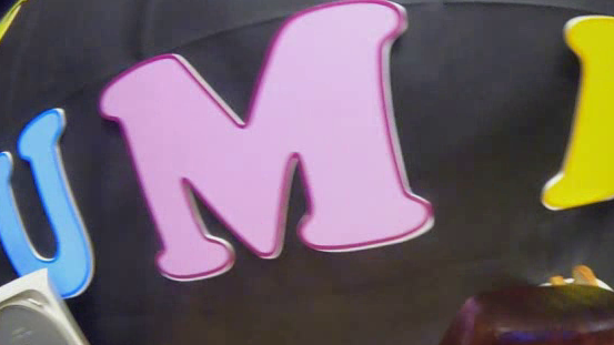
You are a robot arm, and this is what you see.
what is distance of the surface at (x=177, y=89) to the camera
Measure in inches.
14.9
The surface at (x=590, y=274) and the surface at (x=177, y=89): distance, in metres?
0.589
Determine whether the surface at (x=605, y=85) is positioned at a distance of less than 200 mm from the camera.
No
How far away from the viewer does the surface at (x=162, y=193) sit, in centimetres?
41.2
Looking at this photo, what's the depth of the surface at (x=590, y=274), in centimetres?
35.2
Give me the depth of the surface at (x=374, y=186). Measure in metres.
0.381
